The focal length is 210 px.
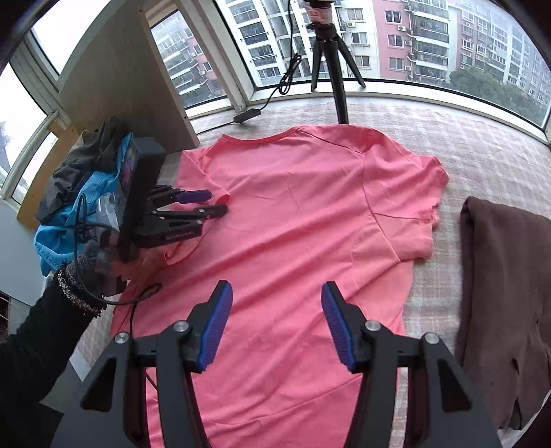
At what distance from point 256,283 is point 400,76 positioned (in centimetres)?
47.2

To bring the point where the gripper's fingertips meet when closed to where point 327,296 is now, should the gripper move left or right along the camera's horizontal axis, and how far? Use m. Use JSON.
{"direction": "right", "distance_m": 0.026}

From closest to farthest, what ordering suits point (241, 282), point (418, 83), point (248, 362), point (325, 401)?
point (325, 401)
point (248, 362)
point (241, 282)
point (418, 83)

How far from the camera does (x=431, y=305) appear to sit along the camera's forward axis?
165 millimetres

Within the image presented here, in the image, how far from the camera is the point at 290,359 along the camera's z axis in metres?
0.181

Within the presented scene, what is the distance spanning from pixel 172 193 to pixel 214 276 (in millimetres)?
125

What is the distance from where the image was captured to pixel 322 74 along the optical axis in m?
0.351

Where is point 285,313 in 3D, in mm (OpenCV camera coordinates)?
(10, 86, 207)

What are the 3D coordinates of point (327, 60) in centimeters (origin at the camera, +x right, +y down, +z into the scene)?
(7.4, -23.9, 22.1)

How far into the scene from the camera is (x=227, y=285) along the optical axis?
108 mm

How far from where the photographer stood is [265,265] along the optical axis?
0.239 metres

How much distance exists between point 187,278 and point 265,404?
184 mm

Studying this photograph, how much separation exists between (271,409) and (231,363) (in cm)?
6.9

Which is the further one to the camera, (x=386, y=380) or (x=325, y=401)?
(x=325, y=401)

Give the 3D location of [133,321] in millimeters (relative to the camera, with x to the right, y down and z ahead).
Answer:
(-224, 143, 256)

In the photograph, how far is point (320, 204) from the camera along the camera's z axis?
10.11 inches

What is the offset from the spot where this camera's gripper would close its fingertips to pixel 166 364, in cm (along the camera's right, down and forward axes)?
(-3.7, 0.8, -7.7)

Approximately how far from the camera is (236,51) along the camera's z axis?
328mm

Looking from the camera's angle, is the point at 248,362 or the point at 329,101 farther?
the point at 329,101

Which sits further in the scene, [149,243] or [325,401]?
[149,243]

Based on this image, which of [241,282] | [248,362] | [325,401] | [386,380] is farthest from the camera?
[241,282]

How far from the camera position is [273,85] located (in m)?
0.405

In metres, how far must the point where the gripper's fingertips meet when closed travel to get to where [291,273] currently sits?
0.095

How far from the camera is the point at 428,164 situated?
8.69 inches

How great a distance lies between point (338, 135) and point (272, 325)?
0.905 ft

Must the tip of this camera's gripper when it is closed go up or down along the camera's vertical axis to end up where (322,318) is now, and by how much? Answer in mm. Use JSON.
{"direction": "down", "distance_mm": 51}
